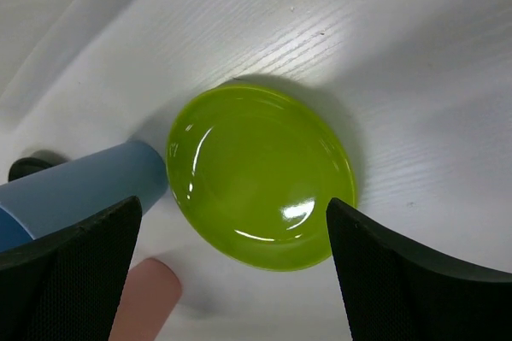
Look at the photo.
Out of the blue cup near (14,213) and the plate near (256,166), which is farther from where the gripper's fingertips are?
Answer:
blue cup
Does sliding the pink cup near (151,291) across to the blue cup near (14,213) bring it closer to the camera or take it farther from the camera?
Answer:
closer
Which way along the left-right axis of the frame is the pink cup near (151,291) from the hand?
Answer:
left
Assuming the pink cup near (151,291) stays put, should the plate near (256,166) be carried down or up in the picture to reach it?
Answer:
down
